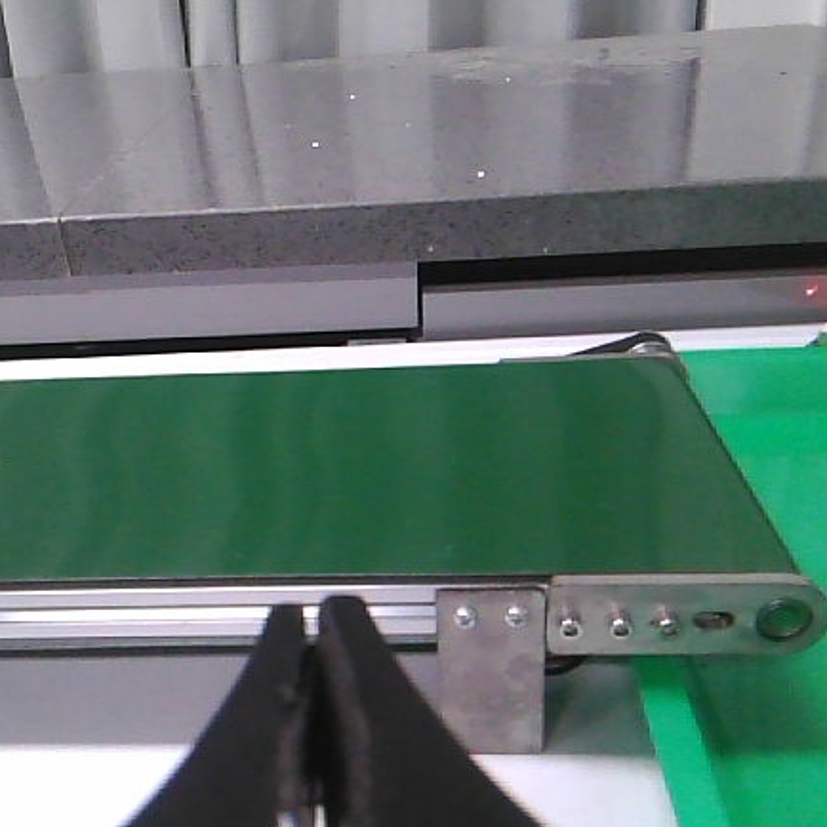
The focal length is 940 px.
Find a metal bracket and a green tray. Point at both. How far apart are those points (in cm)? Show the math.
Metal bracket: at (494, 658), depth ≈ 29.8 cm
Green tray: at (791, 744), depth ≈ 30.7 cm
Offset across the image ≈ 10.2 cm
Depth offset = 30.7 − 29.8 = 0.9 cm
Total distance = √(offset across the image² + depth offset²) = √(10.2² + 0.9²) = 10.2 cm
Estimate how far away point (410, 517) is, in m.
0.321
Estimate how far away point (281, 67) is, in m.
1.025
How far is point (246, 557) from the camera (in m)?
0.309
